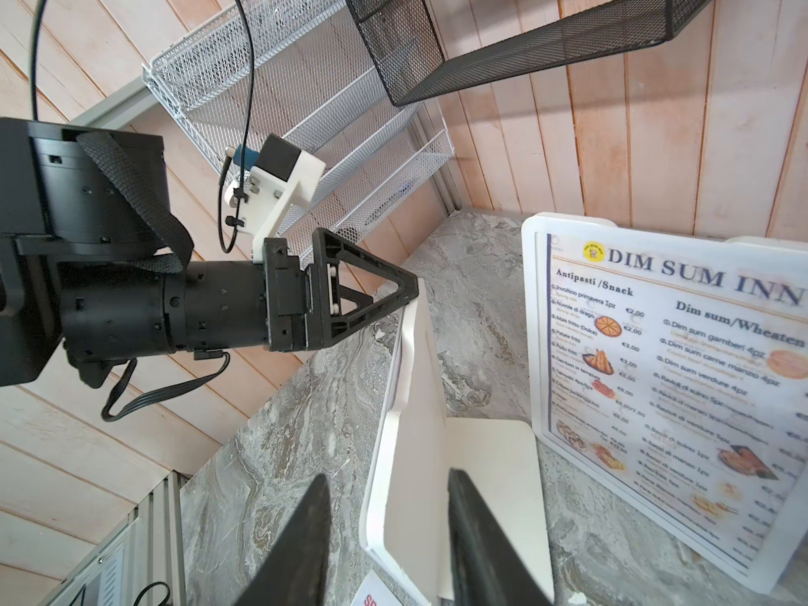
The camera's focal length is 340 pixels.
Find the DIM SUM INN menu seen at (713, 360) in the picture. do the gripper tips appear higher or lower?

lower

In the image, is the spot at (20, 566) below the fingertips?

yes

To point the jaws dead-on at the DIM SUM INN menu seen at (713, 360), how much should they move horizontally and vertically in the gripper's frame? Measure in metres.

0.170 m to the right / 0.020 m down

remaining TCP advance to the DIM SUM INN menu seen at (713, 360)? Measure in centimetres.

~8.6 cm

